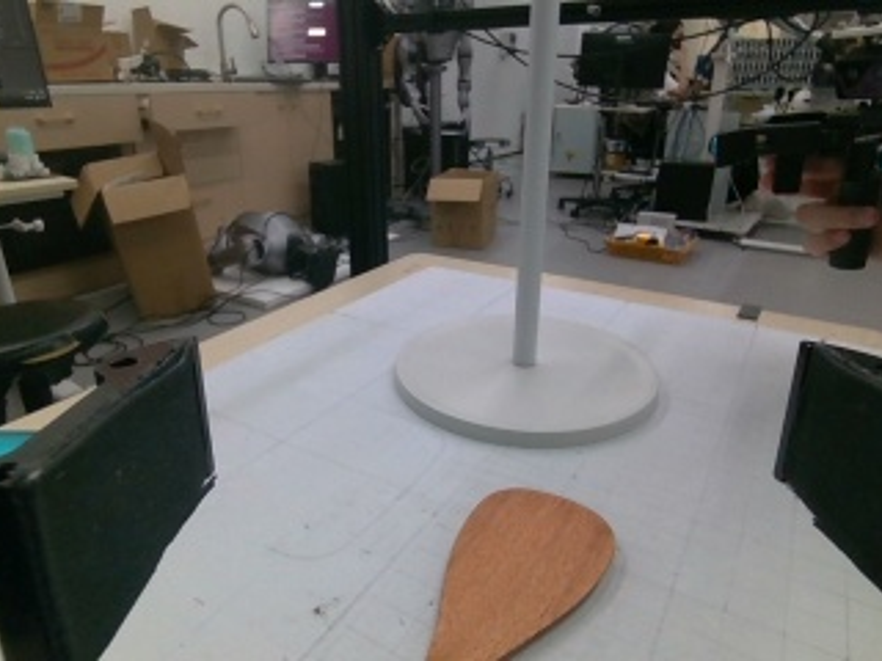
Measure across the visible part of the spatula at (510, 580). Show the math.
True span ≈ 6.6 cm
Edge pixels: (448, 567), (585, 597)
Span in pixels = sqrt((585 - 448)^2 + (597 - 567)^2) = 140 px
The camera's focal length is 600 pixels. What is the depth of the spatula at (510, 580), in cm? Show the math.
Distance from the camera = focal length * true span / span in pixels = 600 * 6.6 / 140 = 28.3 cm
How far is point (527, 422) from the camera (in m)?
0.406
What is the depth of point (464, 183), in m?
3.023
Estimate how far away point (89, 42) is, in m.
2.445
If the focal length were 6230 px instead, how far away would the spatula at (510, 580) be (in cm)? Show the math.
Distance from the camera = focal length * true span / span in pixels = 6230 * 6.6 / 140 = 293.7 cm
